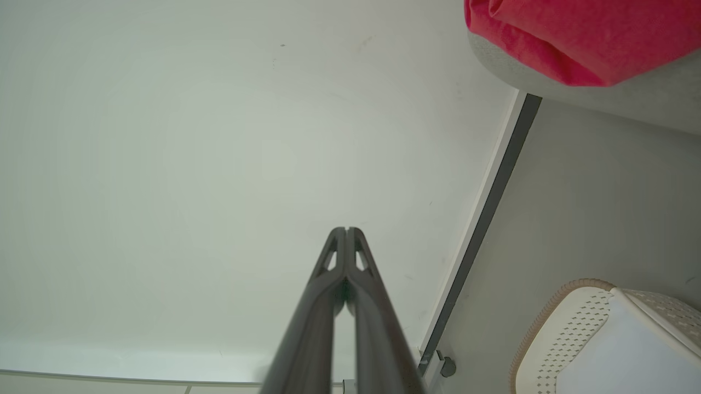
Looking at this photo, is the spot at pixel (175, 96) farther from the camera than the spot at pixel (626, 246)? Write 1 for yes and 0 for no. 1
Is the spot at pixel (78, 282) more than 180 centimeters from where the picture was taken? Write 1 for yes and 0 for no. 0
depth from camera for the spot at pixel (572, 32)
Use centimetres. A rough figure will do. 15
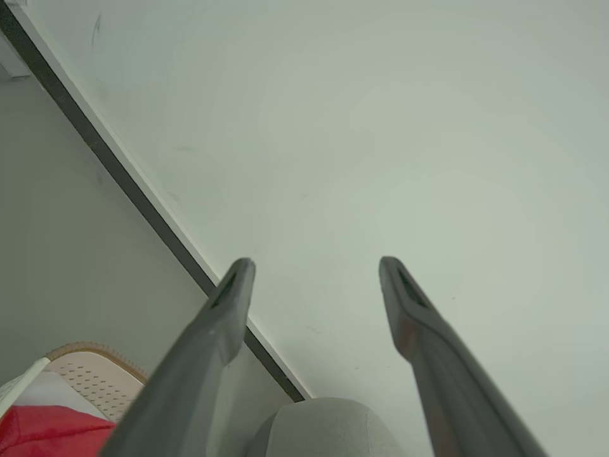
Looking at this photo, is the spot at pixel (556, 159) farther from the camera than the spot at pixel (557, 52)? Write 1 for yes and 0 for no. 1
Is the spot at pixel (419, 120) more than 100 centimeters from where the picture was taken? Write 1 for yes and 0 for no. 0
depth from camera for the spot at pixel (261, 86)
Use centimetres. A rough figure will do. 60
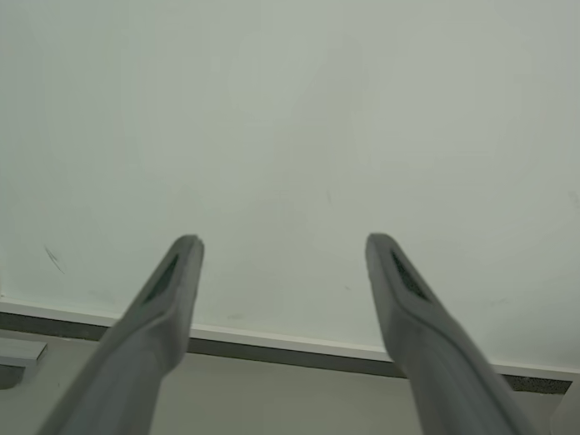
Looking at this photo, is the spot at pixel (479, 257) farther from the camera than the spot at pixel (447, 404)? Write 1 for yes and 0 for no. 1
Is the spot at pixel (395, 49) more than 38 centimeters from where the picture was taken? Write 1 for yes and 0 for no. 1
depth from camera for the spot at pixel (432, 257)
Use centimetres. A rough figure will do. 74
